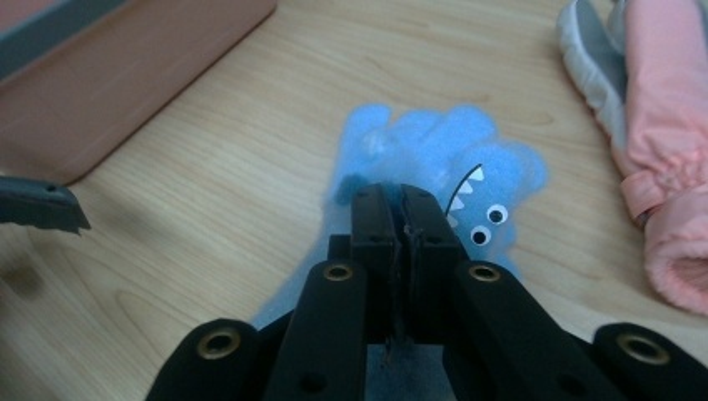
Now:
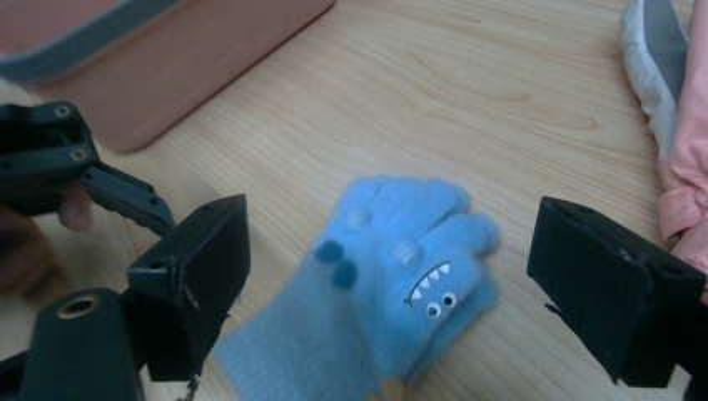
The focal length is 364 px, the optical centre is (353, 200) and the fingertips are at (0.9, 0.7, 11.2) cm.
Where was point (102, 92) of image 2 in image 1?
[28, 119]
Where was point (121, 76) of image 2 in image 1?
[50, 97]
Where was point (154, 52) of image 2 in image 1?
[89, 68]
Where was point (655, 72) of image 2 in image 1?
[596, 71]
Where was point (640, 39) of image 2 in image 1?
[577, 42]
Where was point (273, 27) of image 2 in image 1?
[217, 35]
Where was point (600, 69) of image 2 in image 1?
[544, 69]
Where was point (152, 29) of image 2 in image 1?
[86, 40]
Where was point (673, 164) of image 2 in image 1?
[631, 152]
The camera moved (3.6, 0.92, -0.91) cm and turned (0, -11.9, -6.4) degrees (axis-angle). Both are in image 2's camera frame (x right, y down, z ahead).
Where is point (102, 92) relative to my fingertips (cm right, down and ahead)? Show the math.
In image 1: (28, 119)
Lens distortion: small
With the camera's turn undone = (28, 119) rotated by (0, 11.9, 6.4) degrees = (153, 103)
Parallax in x = 153 - 102 = 51 px
Pixels from centre = 153 - 353 = -200 px
Depth = (focal length * move right - pixels from centre * move ahead) / parallax = (364 * 3.6 - (-200) * (-0.91)) / 51 = (1310.4 - 182) / 51 = 1128.4 / 51 = 22.1 cm
Right of the camera: about -15.4 cm
Down from the camera: about -6.6 cm
From the fingertips = (right, down, depth) - fingertips = (-15.4, -6.6, 22.1) - (0.9, 0.7, 11.2) = (-16.3, -7.3, 10.9) cm
Between the fingers? no
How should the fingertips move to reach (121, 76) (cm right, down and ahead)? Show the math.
In image 1: (50, 97)
Lens distortion: small
With the camera's turn undone = (50, 97) rotated by (0, 11.9, 6.4) degrees = (171, 85)
Parallax in x = 171 - 121 = 50 px
Pixels from centre = 171 - 353 = -182 px
Depth = (focal length * move right - pixels from centre * move ahead) / parallax = (364 * 3.6 - (-182) * (-0.91)) / 50 = (1310.4 - 165.62) / 50 = 1144.78 / 50 = 22.9 cm
Right of the camera: about -14.8 cm
Down from the camera: about -7.8 cm
From the fingertips = (right, down, depth) - fingertips = (-14.8, -7.8, 22.9) - (0.9, 0.7, 11.2) = (-15.7, -8.5, 11.7) cm
Between the fingers? no
